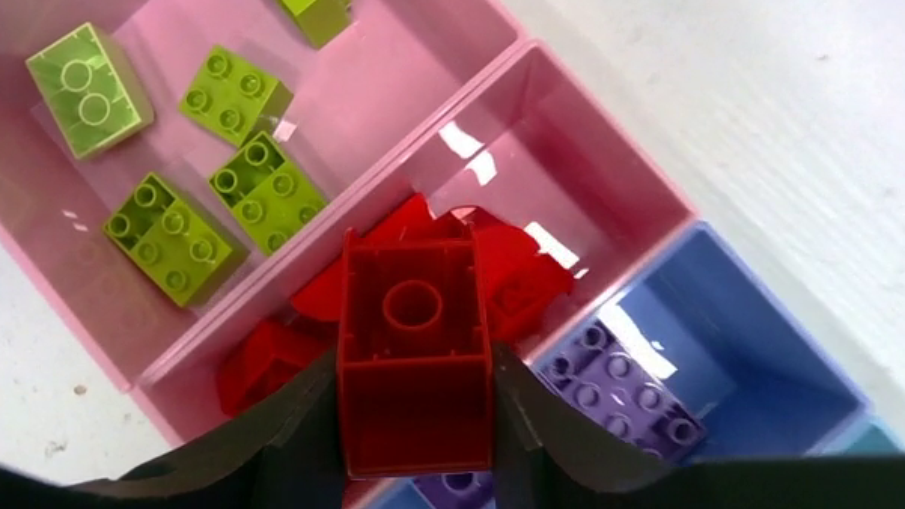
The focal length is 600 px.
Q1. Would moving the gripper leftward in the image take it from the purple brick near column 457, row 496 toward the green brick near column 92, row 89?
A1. yes

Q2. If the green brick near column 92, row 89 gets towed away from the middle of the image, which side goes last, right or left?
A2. right

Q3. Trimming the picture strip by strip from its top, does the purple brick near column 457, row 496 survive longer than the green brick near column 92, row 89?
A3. yes

